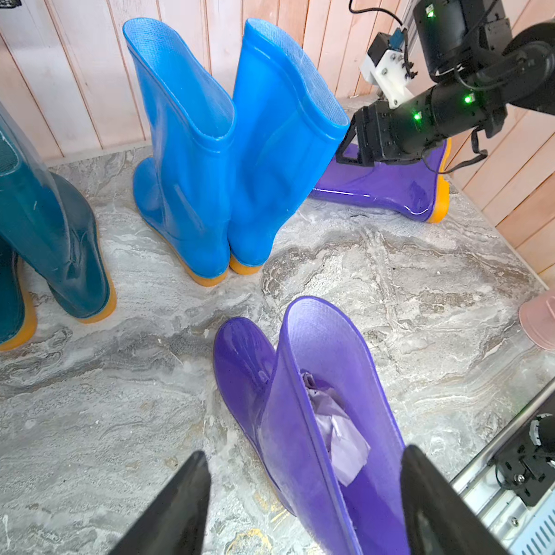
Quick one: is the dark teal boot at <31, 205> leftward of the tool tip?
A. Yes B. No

A

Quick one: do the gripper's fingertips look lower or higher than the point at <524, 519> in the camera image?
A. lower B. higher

B

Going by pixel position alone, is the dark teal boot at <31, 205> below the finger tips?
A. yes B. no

B

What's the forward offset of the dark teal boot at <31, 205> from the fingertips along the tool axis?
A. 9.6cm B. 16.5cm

B

